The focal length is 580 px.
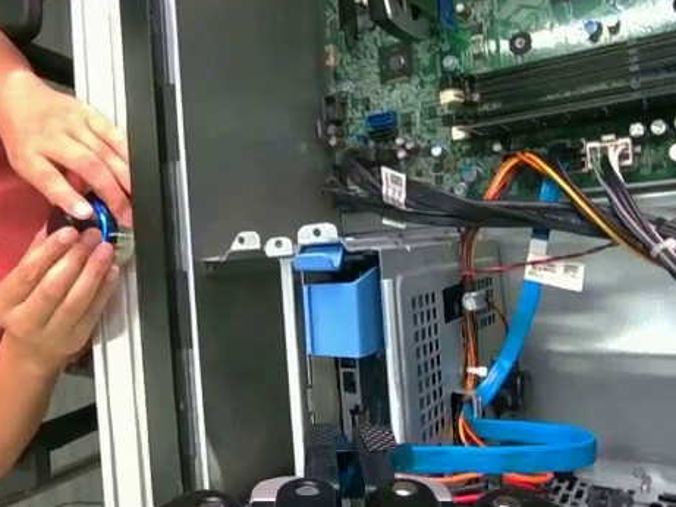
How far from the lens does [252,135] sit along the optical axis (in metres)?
0.290

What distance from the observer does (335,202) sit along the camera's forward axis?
356mm

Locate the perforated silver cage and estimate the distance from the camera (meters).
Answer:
(430,337), 0.241 meters

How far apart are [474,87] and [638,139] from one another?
0.085 metres

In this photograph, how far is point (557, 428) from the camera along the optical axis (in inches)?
8.18

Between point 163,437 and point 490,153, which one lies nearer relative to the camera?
point 163,437

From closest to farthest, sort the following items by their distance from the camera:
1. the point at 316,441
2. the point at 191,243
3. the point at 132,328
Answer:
the point at 316,441, the point at 191,243, the point at 132,328

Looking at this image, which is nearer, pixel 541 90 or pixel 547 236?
pixel 547 236

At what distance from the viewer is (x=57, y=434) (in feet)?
2.763

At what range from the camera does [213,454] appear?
0.243 m

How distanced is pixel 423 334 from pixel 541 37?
0.568 feet

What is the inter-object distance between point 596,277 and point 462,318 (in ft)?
0.292

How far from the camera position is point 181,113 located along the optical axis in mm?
231

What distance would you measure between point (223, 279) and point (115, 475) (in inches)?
14.48

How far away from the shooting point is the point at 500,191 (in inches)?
10.93

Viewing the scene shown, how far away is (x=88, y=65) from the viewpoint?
20.75 inches

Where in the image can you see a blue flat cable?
(496,456)

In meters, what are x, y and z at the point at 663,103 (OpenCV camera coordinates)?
(0.146, -0.068, 0.263)

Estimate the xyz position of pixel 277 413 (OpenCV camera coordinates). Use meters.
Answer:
(-0.032, 0.083, 0.305)
